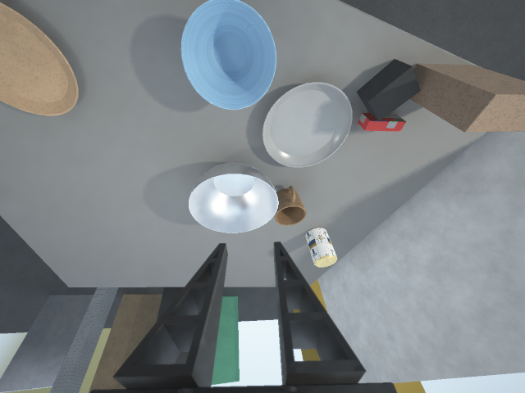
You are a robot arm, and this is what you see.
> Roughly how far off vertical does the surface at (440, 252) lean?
0 degrees
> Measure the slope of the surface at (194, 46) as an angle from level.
60 degrees
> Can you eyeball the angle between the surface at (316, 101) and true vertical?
90 degrees
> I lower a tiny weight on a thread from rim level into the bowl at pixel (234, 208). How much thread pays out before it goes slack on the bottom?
8 cm
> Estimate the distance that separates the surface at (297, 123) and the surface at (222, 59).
17 cm
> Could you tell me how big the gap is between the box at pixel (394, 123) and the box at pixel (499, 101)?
4 cm
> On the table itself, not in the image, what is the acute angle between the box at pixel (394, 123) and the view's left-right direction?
5 degrees
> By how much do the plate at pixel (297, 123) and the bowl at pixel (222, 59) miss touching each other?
5 cm
